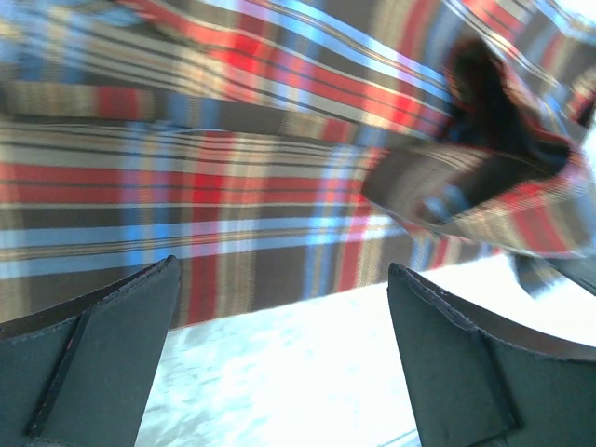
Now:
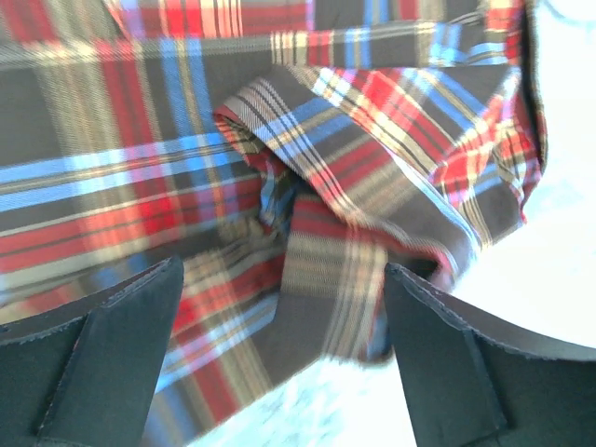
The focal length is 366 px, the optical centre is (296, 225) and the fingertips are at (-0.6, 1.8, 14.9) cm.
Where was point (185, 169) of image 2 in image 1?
[425, 89]
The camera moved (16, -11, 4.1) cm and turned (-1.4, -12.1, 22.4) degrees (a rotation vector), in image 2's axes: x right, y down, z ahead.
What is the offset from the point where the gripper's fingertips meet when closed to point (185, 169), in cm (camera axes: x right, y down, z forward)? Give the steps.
In image 1: (425, 89)
Lens distortion: small
Without the rotation = (425, 89) rotated by (1.4, 12.1, -22.4) degrees = (447, 8)
Parallax in x = 447 - 185 = 262 px
Pixels from centre = 447 - 296 = 151 px
Depth = (focal length * move right - pixels from centre * move ahead) / parallax = (366 * 16 - 151 * 4.1) / 262 = (5856 - 619.1) / 262 = 5236.9 / 262 = 20.0 cm
Right of the camera = (x - centre x) * depth / focal length = (185 - 296) * 20.0 / 366 = -6.1 cm
Down from the camera = (y - centre y) * depth / focal length = (169 - 225) * 20.0 / 366 = -3.1 cm
Offset = (right, down, depth) - fingertips = (-6.1, -3.1, 20.0) - (-0.6, 1.8, 14.9) = (-5.5, -4.9, 5.1) cm
Is that point where the fingertips would close? no
